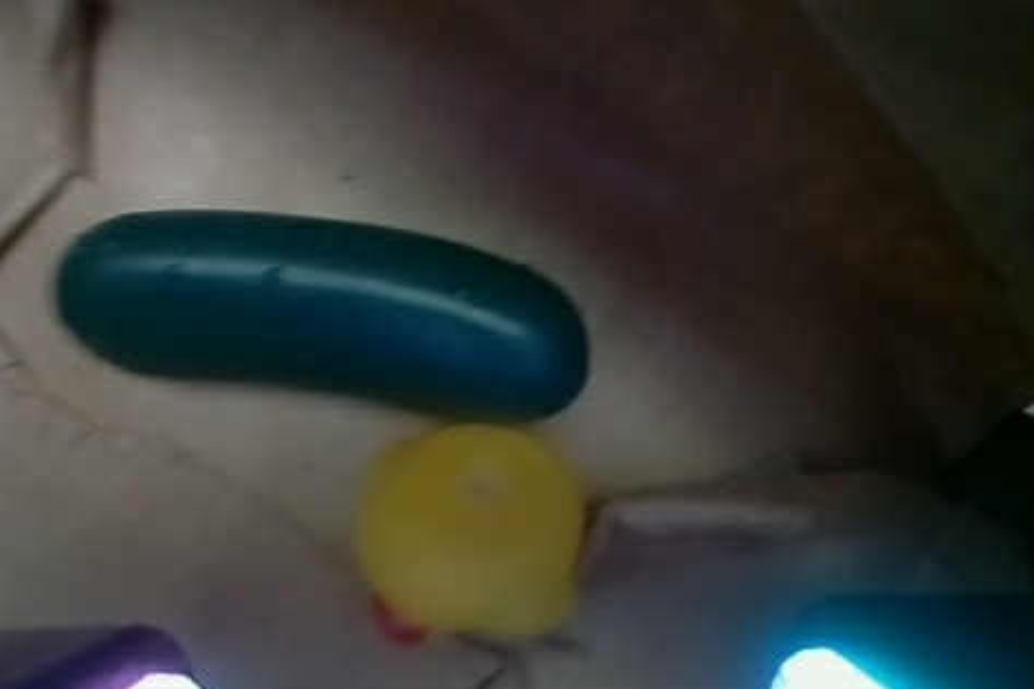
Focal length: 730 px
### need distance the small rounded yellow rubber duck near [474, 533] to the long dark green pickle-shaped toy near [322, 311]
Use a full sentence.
The 3D distance between the small rounded yellow rubber duck and the long dark green pickle-shaped toy comes to 0.035 m.

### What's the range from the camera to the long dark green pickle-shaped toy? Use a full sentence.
The long dark green pickle-shaped toy is at a depth of 0.092 m.

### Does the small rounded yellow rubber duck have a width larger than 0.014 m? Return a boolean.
True

